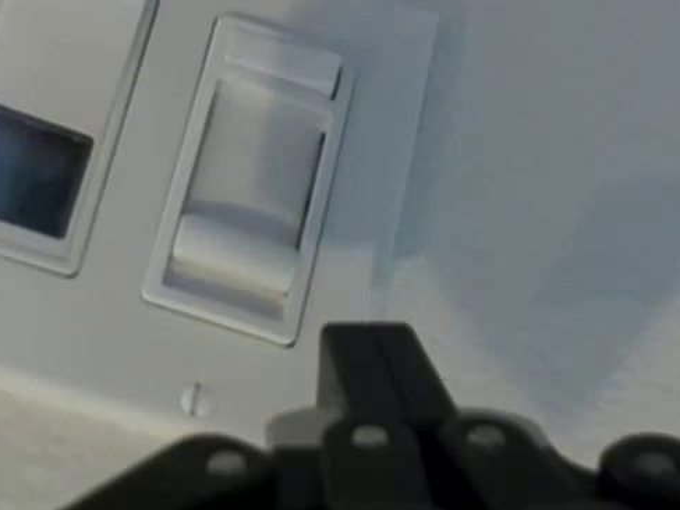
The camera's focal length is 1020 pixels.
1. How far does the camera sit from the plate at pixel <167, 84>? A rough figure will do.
roughly 21 cm
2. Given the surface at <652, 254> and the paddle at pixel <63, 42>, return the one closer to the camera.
the paddle at pixel <63, 42>
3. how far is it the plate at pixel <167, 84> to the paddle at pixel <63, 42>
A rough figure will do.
roughly 2 cm
